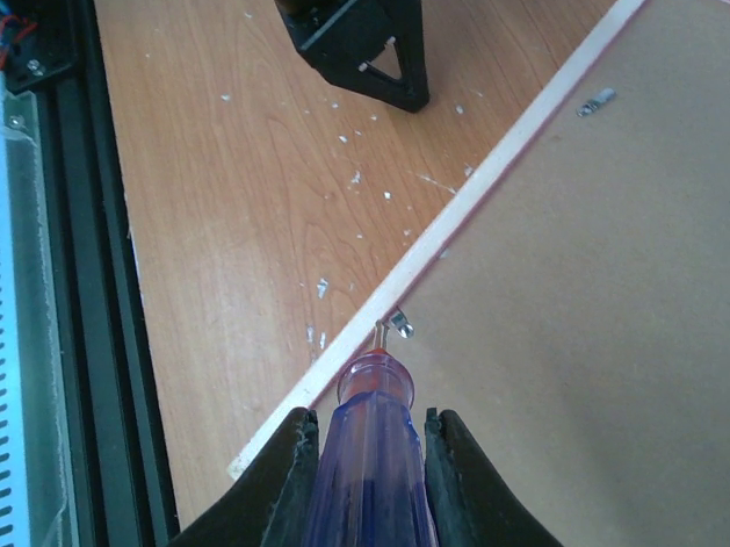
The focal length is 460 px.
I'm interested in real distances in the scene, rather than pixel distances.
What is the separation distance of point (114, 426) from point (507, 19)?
38.6cm

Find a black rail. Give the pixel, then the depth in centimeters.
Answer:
(99, 286), 32.4 centimeters

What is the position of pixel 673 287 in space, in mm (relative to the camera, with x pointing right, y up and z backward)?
(171, -8, -249)

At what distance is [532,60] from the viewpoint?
308 mm

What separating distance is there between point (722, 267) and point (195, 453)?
32.4 cm

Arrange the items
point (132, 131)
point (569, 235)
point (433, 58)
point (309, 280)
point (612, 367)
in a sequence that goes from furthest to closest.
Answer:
1. point (132, 131)
2. point (433, 58)
3. point (309, 280)
4. point (569, 235)
5. point (612, 367)

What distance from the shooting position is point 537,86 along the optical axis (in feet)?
0.995

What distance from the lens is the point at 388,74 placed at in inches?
12.54

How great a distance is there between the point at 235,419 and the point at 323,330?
77 mm

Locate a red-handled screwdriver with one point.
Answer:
[373, 462]

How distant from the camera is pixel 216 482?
0.889 ft

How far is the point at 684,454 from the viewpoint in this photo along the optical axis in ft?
0.752

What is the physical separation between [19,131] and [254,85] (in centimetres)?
20.9

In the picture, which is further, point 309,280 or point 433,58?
point 433,58

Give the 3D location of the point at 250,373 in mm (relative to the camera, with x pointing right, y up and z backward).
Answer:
(-73, -63, -287)

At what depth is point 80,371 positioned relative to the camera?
0.307m

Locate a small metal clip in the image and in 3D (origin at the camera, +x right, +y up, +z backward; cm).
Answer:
[399, 325], at (2.1, -3.2, -27.7)

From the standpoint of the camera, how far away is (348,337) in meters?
0.280

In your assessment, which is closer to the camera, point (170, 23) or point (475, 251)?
point (475, 251)

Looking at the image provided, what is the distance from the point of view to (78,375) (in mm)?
306
